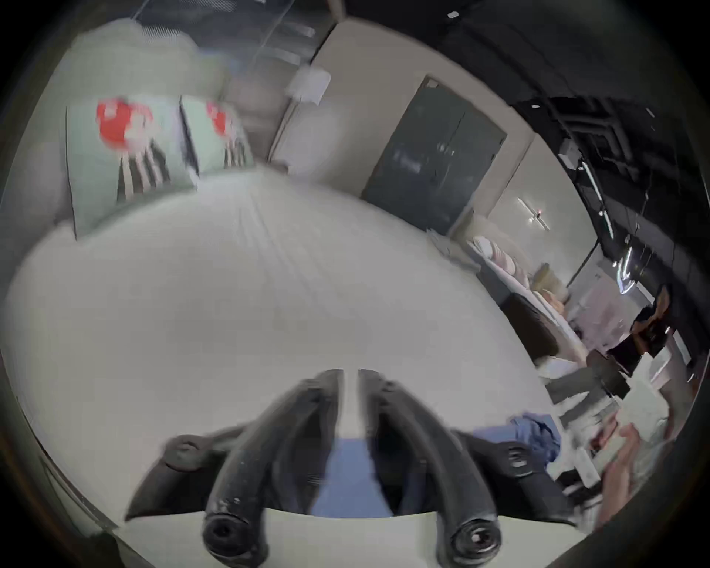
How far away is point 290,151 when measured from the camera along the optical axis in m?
2.278

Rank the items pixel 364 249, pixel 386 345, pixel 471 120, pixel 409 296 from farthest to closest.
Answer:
pixel 471 120
pixel 364 249
pixel 409 296
pixel 386 345

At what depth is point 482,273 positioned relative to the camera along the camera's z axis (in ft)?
7.262

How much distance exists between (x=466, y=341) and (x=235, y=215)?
27.86 inches

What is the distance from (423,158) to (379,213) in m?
1.886

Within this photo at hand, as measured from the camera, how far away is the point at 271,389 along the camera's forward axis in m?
0.218

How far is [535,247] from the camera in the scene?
3030 millimetres

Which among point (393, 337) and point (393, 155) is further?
point (393, 155)

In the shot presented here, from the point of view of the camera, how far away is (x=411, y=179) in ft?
8.407

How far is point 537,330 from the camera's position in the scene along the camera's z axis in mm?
1300

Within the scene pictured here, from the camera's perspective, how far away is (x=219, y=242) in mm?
371

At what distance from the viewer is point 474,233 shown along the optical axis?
8.907 ft

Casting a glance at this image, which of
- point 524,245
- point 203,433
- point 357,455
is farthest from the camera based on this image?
point 524,245

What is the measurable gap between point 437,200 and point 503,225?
4.257ft

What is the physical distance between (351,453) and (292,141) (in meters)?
2.958

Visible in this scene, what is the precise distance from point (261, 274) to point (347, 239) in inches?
13.89

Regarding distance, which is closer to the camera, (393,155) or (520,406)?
(520,406)

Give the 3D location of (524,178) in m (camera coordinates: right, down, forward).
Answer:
(2.709, -1.692, 2.372)

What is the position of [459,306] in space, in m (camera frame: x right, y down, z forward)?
(0.354, 0.079, 0.661)

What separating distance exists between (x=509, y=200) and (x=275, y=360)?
3.774 meters

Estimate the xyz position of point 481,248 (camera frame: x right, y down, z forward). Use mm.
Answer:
(1753, -495, 2580)

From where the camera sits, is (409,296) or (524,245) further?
(524,245)

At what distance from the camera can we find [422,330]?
45.2cm
